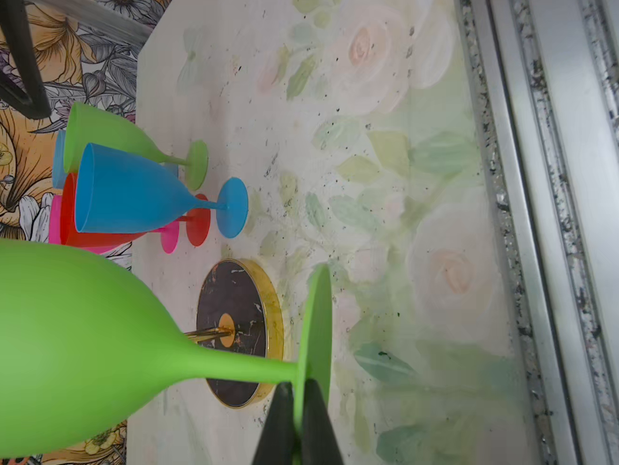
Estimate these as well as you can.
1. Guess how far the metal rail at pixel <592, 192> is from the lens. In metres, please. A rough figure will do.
0.18 metres.
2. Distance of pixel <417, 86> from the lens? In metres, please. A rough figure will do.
0.25 metres.
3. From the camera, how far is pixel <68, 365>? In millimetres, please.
89 millimetres.
